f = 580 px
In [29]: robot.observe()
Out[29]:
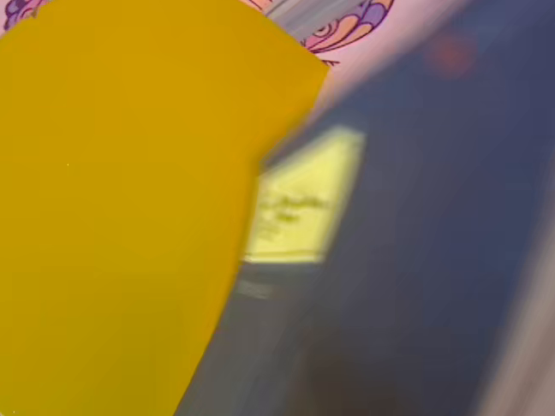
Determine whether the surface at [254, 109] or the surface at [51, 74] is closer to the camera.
the surface at [51, 74]
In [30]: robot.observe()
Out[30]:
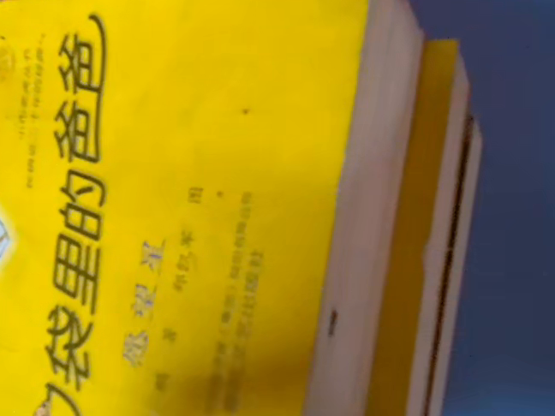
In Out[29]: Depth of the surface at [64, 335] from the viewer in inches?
around 8.2 inches
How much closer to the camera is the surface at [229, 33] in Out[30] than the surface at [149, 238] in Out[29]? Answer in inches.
4.5 inches
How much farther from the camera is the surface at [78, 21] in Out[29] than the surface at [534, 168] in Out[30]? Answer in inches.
2.0 inches
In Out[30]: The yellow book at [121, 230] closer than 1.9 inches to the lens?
no
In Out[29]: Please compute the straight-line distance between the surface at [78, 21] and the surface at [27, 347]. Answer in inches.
around 4.8 inches
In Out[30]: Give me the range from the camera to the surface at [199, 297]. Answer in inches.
around 4.3 inches
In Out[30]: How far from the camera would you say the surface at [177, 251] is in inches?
around 4.4 inches
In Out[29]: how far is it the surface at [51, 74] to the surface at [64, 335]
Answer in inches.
around 3.7 inches
